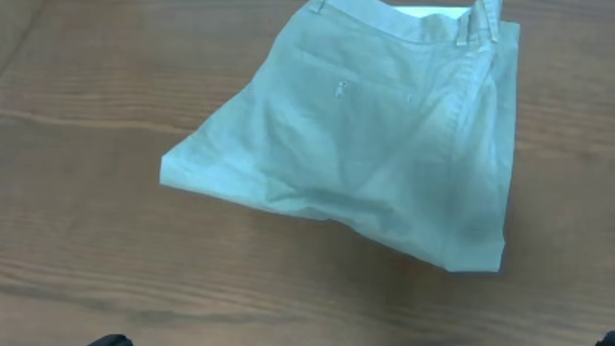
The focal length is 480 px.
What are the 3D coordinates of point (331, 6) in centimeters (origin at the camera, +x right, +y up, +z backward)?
(2.8, 17.8, -52.2)

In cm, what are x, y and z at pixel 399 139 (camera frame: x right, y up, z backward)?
(8.7, 3.1, -44.5)

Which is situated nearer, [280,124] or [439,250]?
[439,250]

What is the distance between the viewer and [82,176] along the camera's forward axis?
1.762ft

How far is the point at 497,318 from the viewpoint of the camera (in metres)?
0.38

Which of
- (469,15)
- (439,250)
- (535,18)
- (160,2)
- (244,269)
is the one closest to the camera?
(439,250)

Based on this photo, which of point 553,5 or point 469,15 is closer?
point 469,15

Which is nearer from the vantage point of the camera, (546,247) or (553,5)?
(546,247)

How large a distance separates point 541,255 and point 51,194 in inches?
19.38

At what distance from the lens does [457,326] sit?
385 millimetres

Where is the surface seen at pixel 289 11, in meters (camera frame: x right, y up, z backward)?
(-0.021, 0.201, -0.610)

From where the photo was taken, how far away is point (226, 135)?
1.569ft

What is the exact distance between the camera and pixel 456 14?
50.9 cm

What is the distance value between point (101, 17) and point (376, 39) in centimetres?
37.7

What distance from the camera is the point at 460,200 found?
1.338 ft

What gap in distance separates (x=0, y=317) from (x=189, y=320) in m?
0.18

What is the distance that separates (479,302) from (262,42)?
38.8 centimetres

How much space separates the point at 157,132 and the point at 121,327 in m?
0.21

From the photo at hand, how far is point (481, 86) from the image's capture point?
450 millimetres

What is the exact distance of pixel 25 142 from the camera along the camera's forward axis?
1.889 feet

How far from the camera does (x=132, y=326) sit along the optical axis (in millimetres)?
443

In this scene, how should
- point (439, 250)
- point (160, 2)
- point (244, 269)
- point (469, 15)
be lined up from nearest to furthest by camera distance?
point (439, 250), point (244, 269), point (469, 15), point (160, 2)

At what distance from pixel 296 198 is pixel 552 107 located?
0.916 feet
